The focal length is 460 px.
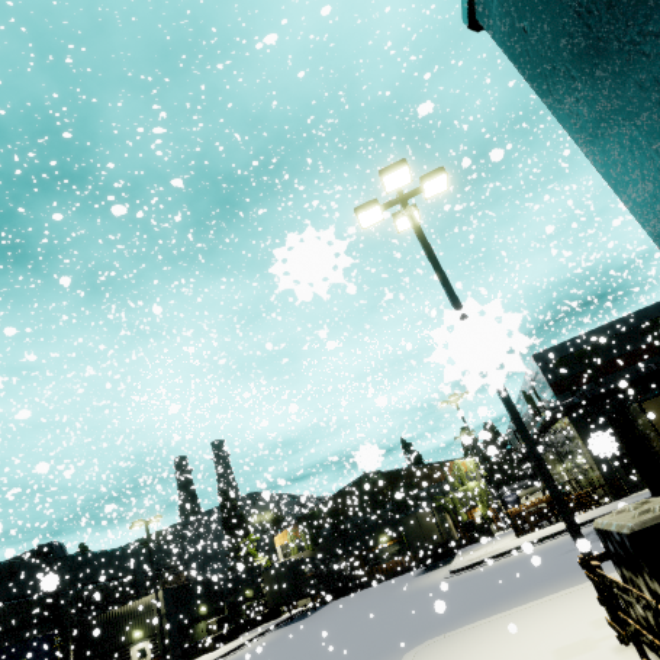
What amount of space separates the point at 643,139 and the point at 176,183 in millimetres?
6660

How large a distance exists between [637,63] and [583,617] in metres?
10.8

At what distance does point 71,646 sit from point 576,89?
140 ft

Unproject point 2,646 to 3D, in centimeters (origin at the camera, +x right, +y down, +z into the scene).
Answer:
(-2056, 1991, 3008)

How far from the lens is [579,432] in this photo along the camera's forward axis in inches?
1253

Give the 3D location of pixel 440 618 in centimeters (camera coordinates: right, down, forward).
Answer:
(382, 993, 1591)

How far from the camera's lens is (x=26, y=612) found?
3277cm

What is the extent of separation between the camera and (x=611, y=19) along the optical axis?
5.11ft

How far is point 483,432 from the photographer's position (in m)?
7.57

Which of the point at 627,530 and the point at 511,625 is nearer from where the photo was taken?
the point at 627,530

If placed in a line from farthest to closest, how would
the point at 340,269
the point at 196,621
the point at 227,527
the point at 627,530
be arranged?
the point at 227,527 → the point at 196,621 → the point at 627,530 → the point at 340,269

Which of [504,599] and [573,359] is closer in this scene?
[504,599]

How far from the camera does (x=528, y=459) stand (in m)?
61.7

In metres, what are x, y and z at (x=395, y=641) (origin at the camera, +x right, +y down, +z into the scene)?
(2.15, 10.14, 15.10)

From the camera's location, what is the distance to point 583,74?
1838mm

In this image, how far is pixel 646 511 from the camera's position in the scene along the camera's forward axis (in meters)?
5.28

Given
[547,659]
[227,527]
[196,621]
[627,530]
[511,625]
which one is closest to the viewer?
[627,530]

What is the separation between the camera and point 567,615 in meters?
9.58

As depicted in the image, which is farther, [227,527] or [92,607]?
[227,527]

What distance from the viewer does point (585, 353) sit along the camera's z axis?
33600mm

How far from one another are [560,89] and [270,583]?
41.0 metres

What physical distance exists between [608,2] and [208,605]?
44.4 metres

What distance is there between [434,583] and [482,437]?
22.4 m
